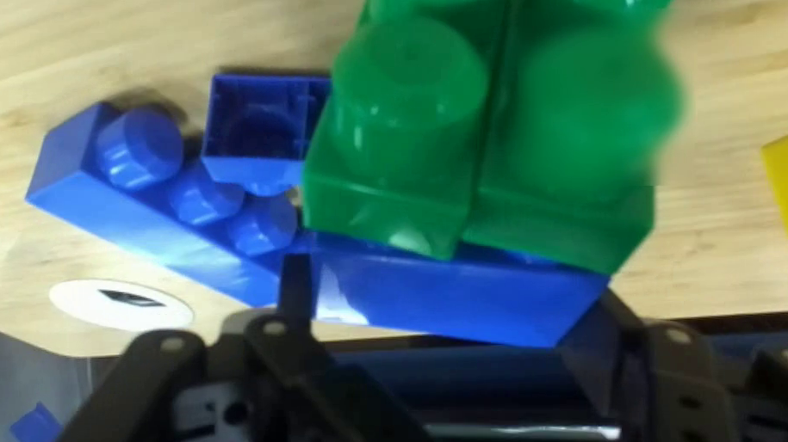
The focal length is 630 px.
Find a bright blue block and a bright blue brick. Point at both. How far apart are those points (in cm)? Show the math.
Bright blue block: pixel (266, 107), depth ≈ 21.7 cm
Bright blue brick: pixel (116, 184), depth ≈ 22.3 cm
Difference across the image ≈ 6.0 cm
Depth difference = 22.3 - 21.7 = 0.6 cm
Total distance = √(difference across the image² + depth difference²) = √(6.0² + 0.6²) = 6.0 cm
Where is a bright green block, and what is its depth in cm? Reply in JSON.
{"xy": [576, 137], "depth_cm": 10.2}
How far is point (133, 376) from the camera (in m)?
0.104
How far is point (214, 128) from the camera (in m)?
0.211
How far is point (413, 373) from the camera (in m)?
0.531
